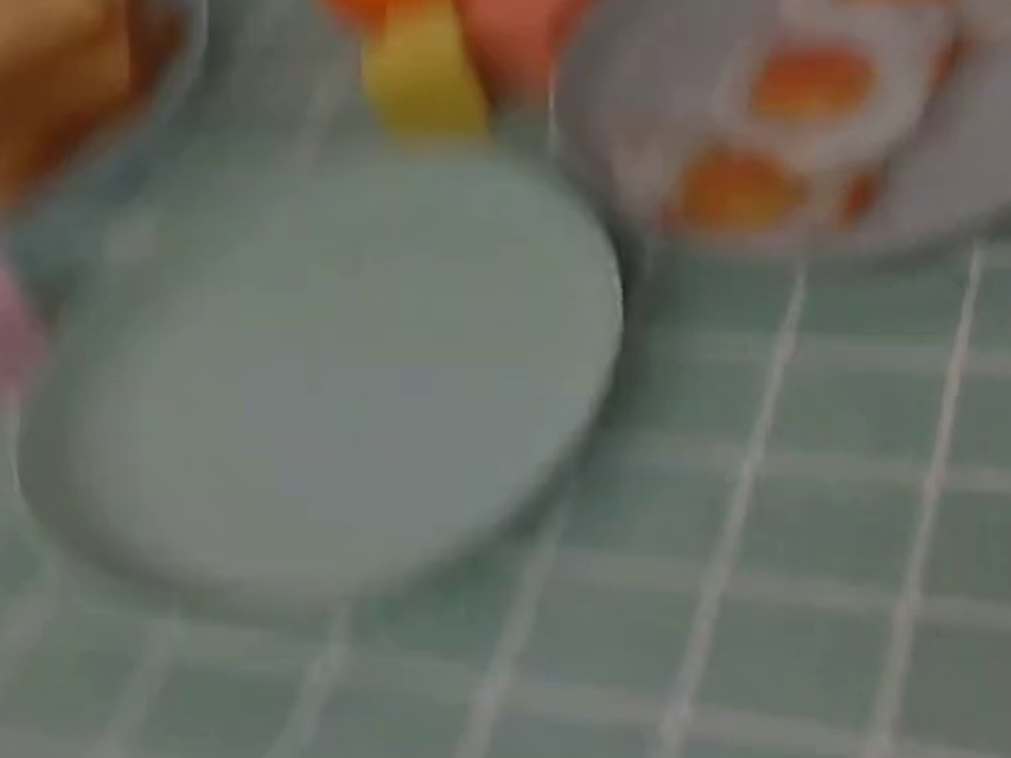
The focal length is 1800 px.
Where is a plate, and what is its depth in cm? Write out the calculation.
Pixel: (319, 392)
Edges: (16, 466), (621, 301)
Size in pixels = √((621 - 16)² + (466 - 301)²) = 627 px
Real size ≈ 18.6 cm
Distance from the camera = focal length × real size / size in pixels = 1800 × 18.6 / 627 = 53.4 cm
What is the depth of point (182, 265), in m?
0.591
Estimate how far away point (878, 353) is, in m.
0.492
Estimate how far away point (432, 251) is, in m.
0.569
